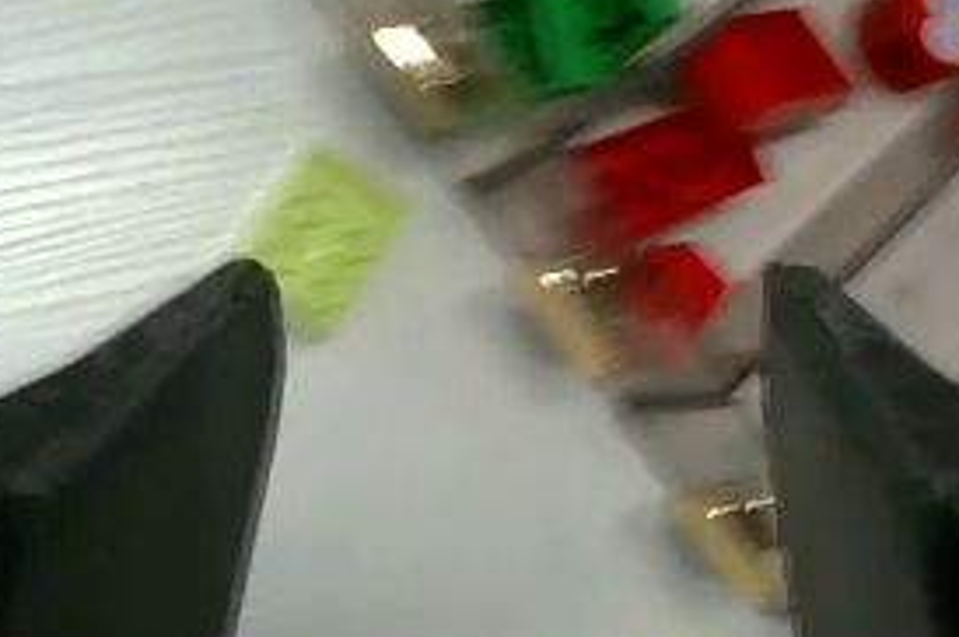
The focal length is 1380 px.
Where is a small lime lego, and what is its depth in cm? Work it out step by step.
Position in the image: (323, 232)
Endpoints: (267, 203), (369, 276)
Span in the image = √((369 − 267)² + (276 − 203)²) = 125 px
Physical span ≈ 3.3 cm
Distance from the camera = focal length × physical span ÷ span in the image = 1380 × 3.3 ÷ 125 = 36.4 cm
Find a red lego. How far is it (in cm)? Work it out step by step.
Position in the image: (757, 75)
Endpoints: (723, 24), (793, 129)
Span in the image = √((793 − 723)² + (129 − 24)²) = 126 px
Physical span ≈ 4.0 cm
Distance from the camera = focal length × physical span ÷ span in the image = 1380 × 4.0 ÷ 126 = 43.8 cm
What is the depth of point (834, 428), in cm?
10.7
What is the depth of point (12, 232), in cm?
35.0
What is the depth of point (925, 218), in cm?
47.5
